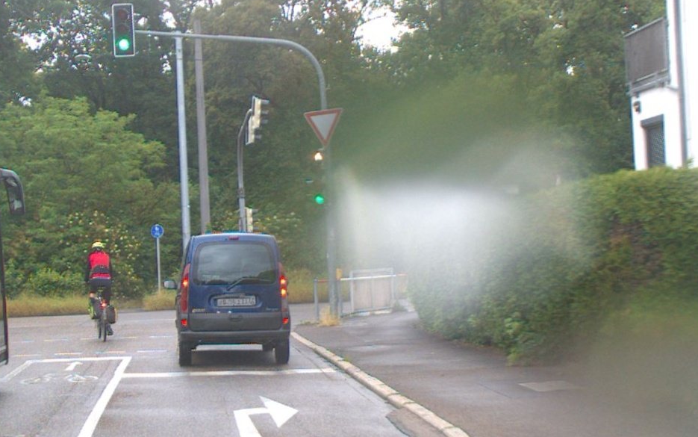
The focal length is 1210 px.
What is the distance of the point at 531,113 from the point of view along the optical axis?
56576 mm

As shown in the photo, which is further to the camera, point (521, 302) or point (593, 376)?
point (521, 302)

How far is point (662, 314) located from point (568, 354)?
2175mm

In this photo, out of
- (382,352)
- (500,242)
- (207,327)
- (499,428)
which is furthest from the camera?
(382,352)

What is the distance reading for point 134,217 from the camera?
160 feet

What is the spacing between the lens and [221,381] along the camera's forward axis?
48.7ft

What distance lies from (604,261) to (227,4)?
134 feet

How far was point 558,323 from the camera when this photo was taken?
566 inches

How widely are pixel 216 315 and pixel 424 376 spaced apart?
368 cm

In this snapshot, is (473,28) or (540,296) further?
(473,28)

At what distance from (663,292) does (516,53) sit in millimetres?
48506

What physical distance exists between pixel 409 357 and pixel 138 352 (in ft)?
16.5

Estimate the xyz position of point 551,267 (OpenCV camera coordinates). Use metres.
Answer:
(2.35, 0.54, 14.09)

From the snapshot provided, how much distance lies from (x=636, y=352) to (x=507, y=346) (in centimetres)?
408

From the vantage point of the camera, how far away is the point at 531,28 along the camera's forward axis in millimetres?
57857

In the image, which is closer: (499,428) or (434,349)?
(499,428)

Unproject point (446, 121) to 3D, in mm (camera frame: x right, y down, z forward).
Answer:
(4508, -4276, 56314)

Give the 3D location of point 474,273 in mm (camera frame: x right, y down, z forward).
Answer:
(1760, 733, 16994)

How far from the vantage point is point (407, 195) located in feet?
168

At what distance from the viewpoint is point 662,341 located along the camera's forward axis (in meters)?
12.6

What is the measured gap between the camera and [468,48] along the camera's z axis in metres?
74.5

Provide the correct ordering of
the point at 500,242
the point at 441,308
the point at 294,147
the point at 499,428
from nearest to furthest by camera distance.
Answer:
the point at 499,428, the point at 500,242, the point at 441,308, the point at 294,147

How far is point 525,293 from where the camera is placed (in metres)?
15.2
